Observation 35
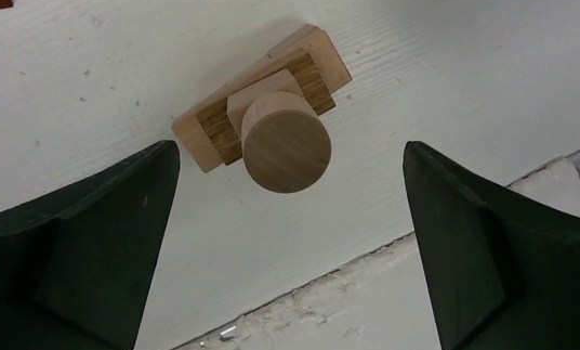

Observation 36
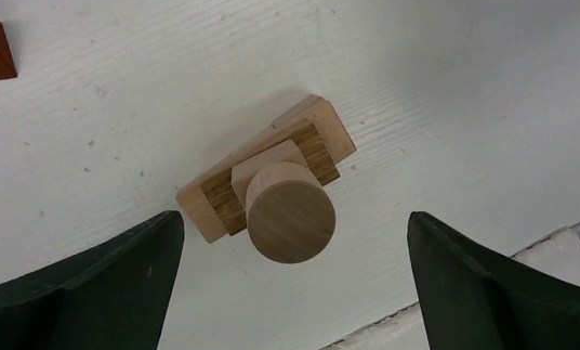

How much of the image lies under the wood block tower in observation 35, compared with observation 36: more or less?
more

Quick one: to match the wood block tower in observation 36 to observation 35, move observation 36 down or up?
up

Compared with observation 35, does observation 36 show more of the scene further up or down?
up

